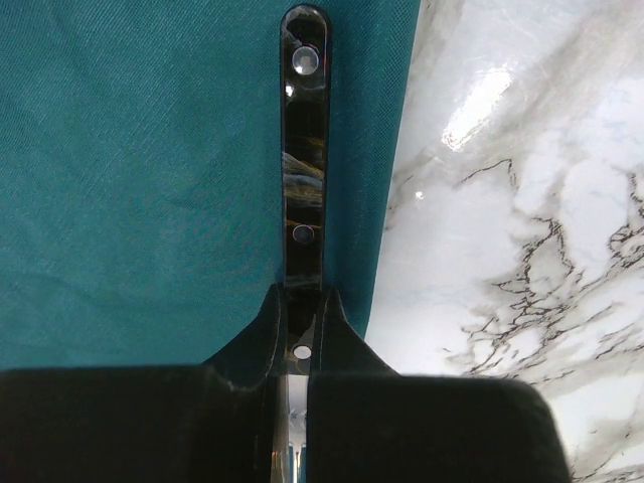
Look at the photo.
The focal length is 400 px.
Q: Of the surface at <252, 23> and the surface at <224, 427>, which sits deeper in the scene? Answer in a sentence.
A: Comparing how far the surface at <252, 23> and the surface at <224, 427> are from the camera, the farther is the surface at <252, 23>.
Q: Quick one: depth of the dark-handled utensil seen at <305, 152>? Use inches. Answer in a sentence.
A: The estimated depth of the dark-handled utensil seen at <305, 152> from the camera is 4.1 inches.
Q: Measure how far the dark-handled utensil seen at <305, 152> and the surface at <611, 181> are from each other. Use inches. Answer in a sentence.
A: The segment joining the dark-handled utensil seen at <305, 152> and the surface at <611, 181> has a length of 3.6 inches.
